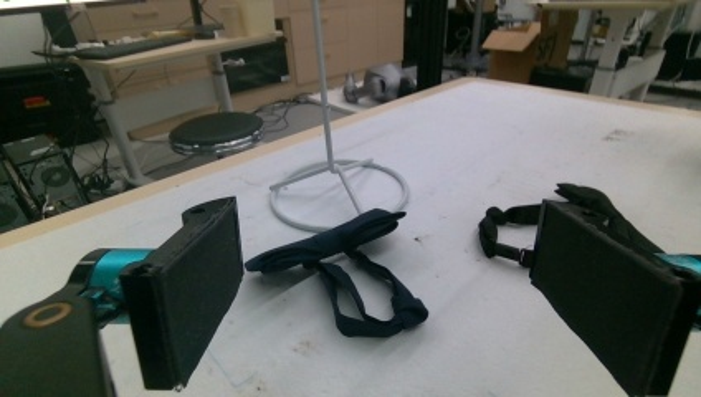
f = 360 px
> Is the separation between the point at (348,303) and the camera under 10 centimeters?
nope
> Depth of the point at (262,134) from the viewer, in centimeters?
~118.6 centimeters
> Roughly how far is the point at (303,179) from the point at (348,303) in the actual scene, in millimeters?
~155 millimeters
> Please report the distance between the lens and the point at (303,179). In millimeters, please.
~355 millimeters
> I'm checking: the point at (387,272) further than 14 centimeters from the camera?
yep
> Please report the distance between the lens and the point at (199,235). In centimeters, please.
~7.5 centimeters
